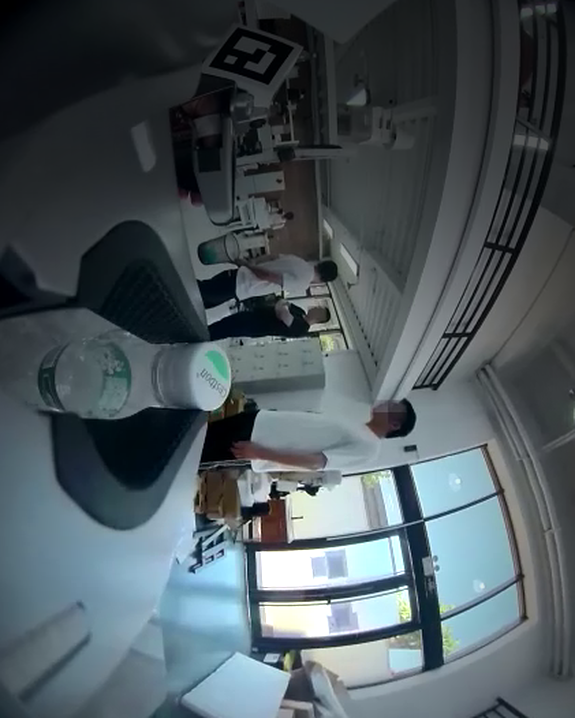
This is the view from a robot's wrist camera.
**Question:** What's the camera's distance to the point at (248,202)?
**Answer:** 3.89 meters

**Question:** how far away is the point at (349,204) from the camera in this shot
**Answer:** 3.62 meters

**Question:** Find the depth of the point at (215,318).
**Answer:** 3.30 meters

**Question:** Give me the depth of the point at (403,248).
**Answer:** 2.16 meters

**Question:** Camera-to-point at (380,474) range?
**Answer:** 2.71 meters

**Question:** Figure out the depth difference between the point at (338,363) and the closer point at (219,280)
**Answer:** 2.22 meters

